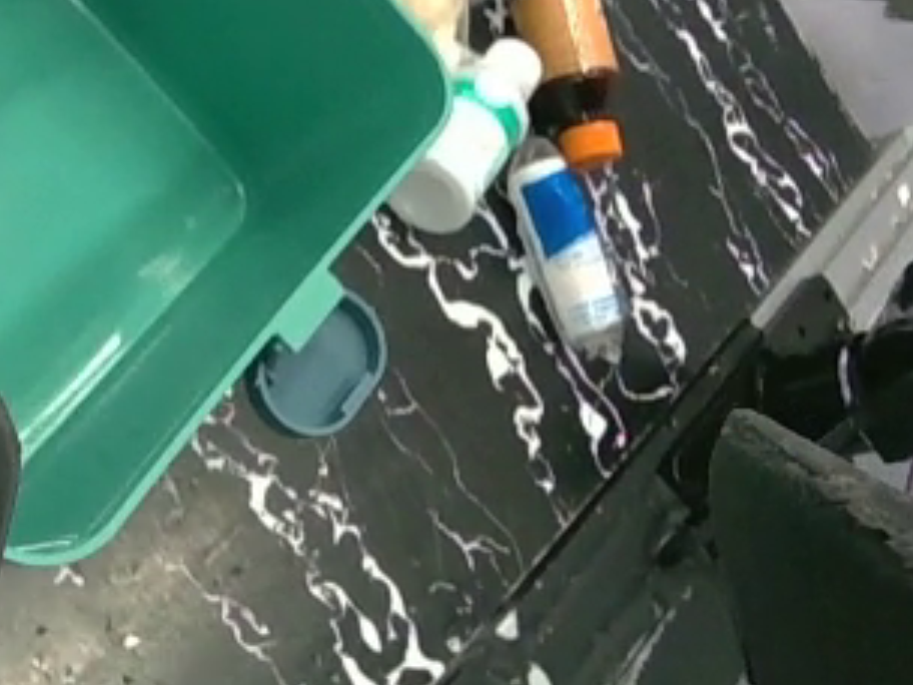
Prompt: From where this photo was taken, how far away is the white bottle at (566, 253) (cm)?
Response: About 54.4 cm from the camera.

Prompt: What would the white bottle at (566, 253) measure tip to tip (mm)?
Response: around 109 mm

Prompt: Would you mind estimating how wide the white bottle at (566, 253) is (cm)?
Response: About 3.6 cm.

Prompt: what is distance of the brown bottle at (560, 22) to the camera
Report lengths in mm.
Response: Maybe 570 mm.

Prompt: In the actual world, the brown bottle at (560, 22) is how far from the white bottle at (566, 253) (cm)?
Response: Roughly 11.6 cm in a straight line.

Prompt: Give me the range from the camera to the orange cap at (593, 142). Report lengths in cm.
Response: I'd say 56.9 cm.

